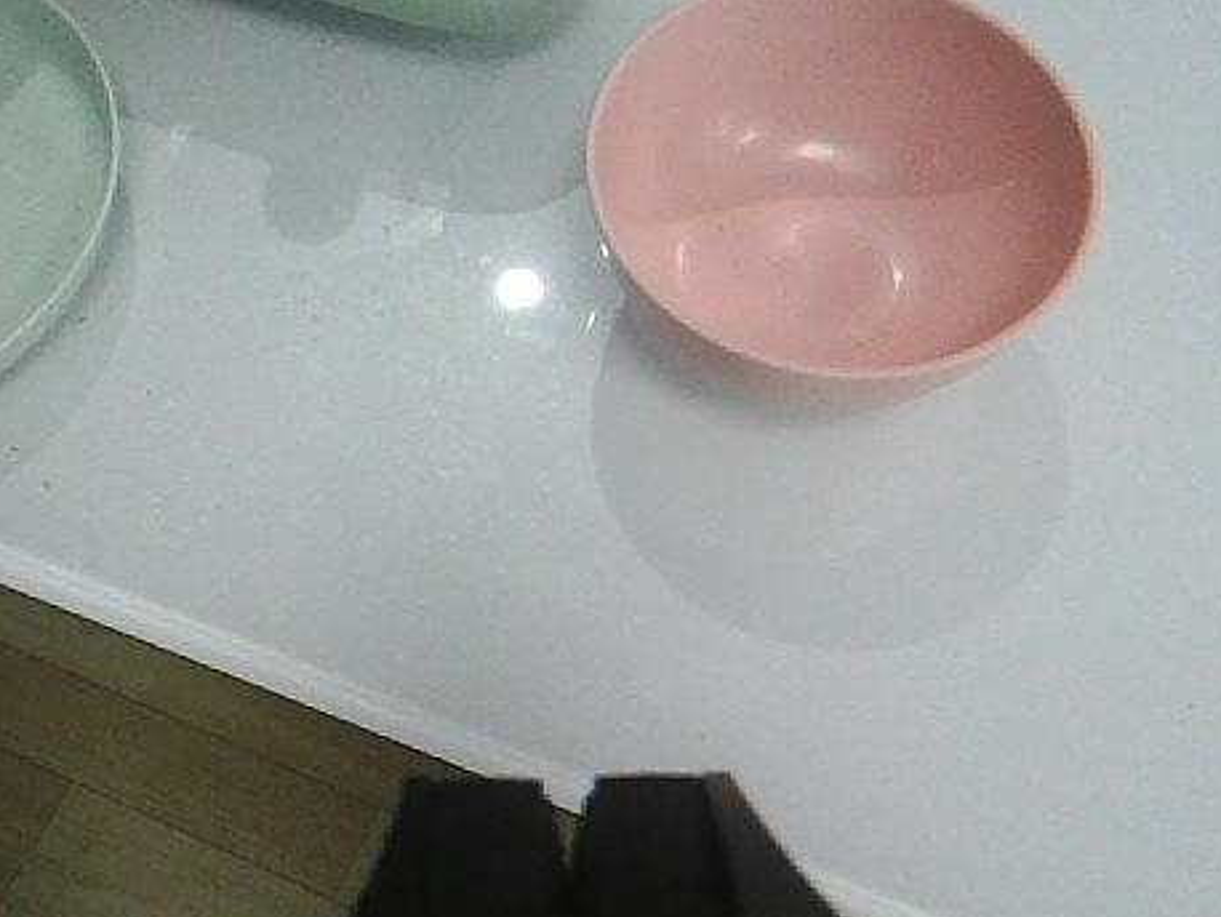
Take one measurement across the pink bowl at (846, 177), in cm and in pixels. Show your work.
Physical size ≈ 13.3 cm
Edges: (590, 140), (1095, 207)
Apparent size = √((1095 − 590)² + (207 − 140)²) = 509 px
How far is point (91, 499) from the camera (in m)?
0.371
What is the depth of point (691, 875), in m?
0.095
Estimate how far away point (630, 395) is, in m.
0.387
